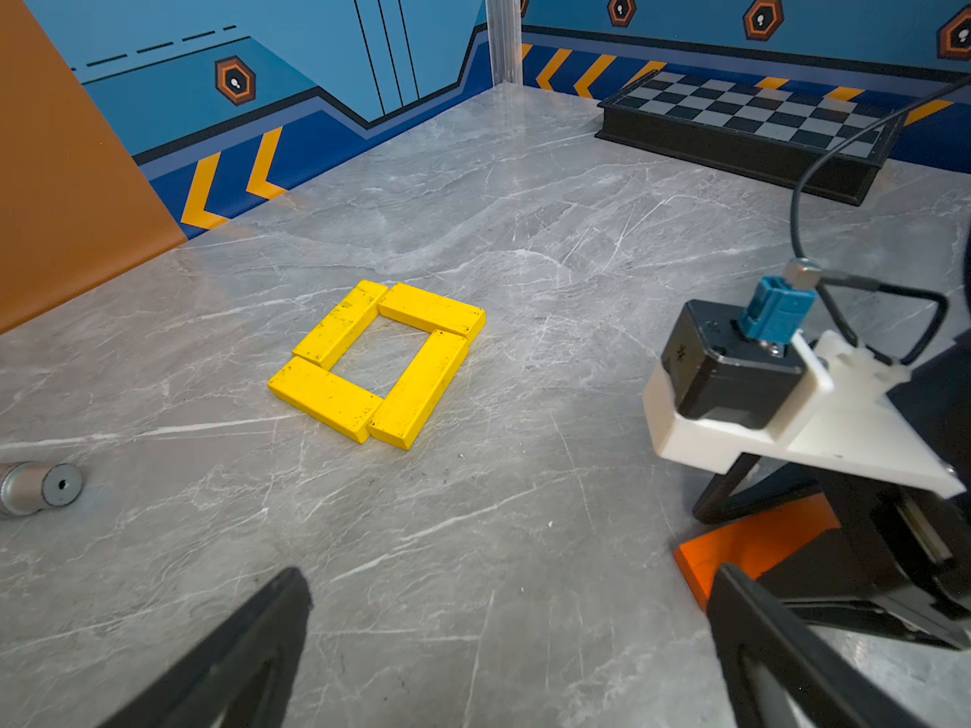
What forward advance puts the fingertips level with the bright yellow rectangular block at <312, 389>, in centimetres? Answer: 19.4 centimetres.
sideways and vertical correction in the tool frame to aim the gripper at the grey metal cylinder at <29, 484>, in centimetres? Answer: 29.3 centimetres to the left / 9.3 centimetres down.
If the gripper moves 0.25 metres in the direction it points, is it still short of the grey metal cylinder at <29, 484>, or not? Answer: No.
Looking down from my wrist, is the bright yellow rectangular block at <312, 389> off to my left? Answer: Yes.
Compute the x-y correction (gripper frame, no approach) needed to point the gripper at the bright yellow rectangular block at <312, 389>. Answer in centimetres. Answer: 14.4 centimetres to the left / 7.0 centimetres down.
